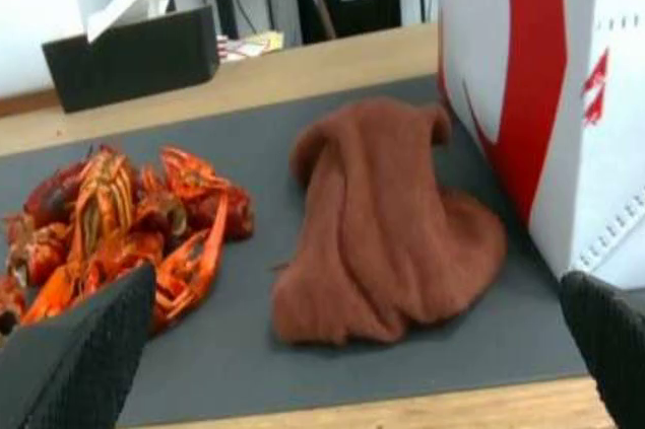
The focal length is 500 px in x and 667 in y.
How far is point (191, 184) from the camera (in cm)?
36.8
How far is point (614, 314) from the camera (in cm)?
10.1
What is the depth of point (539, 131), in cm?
24.8
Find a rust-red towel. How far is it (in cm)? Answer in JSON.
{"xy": [384, 219], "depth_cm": 24.8}
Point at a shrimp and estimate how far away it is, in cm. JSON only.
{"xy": [100, 227], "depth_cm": 32.2}
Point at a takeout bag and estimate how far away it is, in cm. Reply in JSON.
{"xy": [639, 65], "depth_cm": 20.2}
